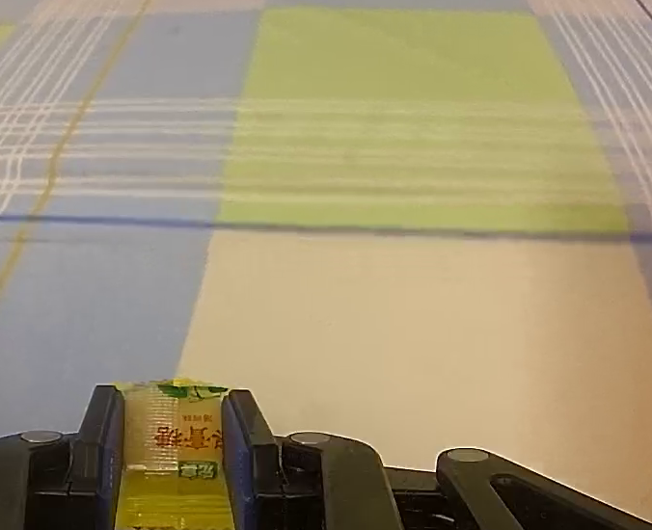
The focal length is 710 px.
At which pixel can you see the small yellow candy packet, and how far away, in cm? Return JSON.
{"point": [176, 462], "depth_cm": 12.3}
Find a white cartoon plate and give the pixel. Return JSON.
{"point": null}
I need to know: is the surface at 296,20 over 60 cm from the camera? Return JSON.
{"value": false}
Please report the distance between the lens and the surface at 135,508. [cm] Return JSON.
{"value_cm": 12.3}
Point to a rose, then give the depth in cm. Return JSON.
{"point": null, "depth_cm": null}
